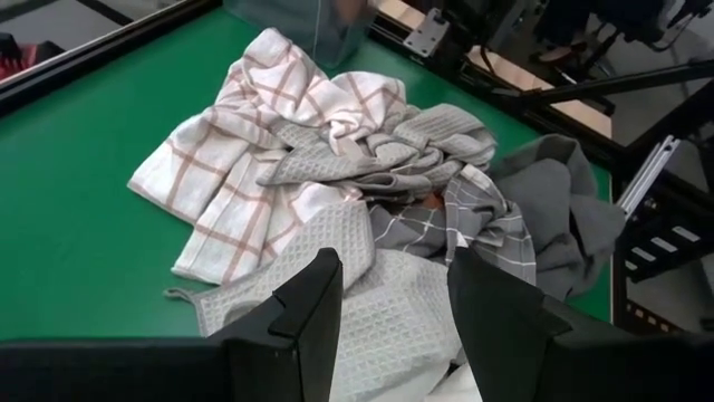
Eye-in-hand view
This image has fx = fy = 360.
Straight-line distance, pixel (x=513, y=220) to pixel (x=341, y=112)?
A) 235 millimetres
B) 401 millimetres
A) 235 millimetres
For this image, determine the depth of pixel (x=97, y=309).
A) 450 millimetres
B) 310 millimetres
B) 310 millimetres
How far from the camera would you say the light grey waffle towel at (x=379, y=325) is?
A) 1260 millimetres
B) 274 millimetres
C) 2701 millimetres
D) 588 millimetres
B) 274 millimetres
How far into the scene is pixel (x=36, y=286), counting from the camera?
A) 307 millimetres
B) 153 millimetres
A) 307 millimetres
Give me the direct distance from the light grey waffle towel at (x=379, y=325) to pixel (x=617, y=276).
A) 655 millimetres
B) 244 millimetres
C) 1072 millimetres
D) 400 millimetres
D) 400 millimetres
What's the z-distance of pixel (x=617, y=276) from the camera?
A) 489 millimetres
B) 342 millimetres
A) 489 millimetres
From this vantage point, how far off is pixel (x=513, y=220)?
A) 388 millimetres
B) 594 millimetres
A) 388 millimetres
